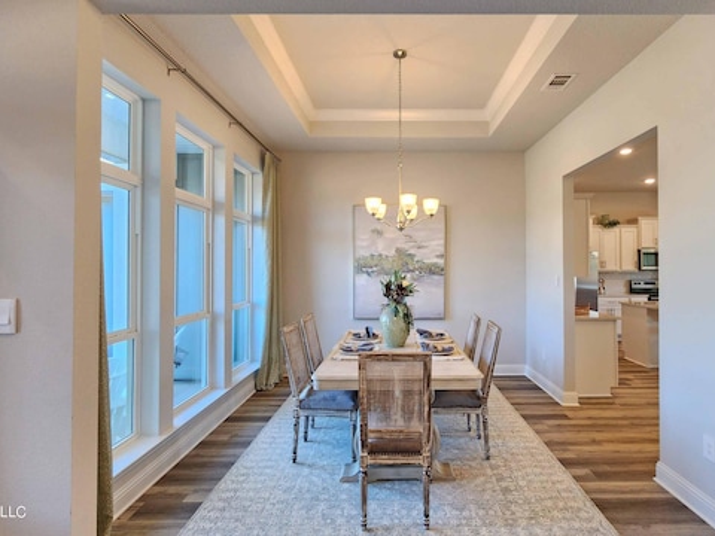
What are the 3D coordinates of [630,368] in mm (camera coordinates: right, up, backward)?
(3822, -1405, -5369)

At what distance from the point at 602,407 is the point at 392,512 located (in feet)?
9.03

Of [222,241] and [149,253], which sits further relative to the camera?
[222,241]

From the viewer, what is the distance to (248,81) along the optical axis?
11.1 feet

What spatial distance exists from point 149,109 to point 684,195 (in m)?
3.53

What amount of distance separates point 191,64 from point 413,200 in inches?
77.5

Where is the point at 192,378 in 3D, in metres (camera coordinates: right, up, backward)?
(-1.45, -1.00, -3.80)

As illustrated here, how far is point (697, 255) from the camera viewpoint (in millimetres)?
2227

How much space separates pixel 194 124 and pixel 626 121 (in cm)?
334

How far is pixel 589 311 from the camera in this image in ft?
15.3

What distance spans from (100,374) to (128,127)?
1708mm

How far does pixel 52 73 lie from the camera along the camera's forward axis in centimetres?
162

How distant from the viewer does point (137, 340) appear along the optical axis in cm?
292

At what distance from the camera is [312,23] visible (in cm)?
301

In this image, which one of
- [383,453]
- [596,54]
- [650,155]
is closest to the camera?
[383,453]

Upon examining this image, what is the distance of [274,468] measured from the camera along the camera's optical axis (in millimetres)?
2919

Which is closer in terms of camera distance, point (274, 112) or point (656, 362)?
point (274, 112)

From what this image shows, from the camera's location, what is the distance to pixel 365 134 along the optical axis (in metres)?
4.71

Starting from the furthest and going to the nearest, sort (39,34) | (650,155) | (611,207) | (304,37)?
(611,207)
(650,155)
(304,37)
(39,34)

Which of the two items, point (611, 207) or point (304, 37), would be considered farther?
point (611, 207)

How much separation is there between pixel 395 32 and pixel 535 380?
4.06 meters

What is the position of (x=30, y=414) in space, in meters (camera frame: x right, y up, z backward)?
(-1.20, -0.54, -1.62)

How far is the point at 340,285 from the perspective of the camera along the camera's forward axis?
5.36 metres
